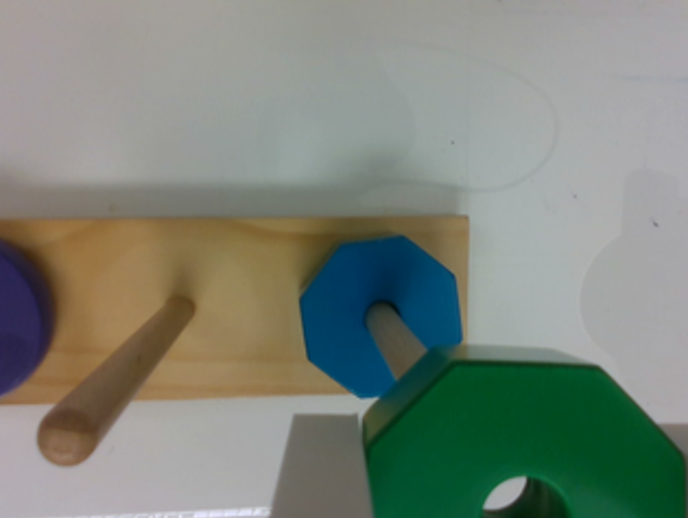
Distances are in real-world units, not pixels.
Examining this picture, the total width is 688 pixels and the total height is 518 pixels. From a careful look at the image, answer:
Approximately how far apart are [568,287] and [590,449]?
0.247 meters

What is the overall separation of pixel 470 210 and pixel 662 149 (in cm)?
10.1

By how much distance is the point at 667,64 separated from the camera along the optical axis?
1.089 feet

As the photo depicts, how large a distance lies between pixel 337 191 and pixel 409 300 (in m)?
0.070

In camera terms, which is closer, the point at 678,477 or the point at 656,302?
the point at 678,477

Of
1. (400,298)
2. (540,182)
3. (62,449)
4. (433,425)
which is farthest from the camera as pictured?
(540,182)

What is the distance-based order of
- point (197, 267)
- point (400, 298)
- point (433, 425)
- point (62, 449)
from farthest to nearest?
point (197, 267) → point (400, 298) → point (62, 449) → point (433, 425)

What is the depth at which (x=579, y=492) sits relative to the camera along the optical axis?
108 mm

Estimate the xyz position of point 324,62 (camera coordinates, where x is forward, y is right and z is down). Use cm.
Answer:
(32.1, -0.9, -9.4)

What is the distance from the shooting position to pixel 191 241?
1.020ft

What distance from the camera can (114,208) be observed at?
1.058 ft

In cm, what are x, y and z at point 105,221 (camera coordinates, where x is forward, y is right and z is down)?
(30.8, -10.9, -1.7)

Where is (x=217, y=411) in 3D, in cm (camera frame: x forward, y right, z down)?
(33.6, -6.3, 7.7)

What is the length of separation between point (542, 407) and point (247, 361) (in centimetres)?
22.8

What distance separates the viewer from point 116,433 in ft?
1.097

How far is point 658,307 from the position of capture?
1.134 feet

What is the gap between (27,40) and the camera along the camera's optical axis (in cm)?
31.1

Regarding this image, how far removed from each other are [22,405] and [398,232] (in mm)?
194

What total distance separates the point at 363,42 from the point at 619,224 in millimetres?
156

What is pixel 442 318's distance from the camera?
11.60 inches

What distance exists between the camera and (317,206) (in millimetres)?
329

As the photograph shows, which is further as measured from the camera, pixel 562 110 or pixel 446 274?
pixel 562 110

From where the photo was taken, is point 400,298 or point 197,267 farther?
point 197,267
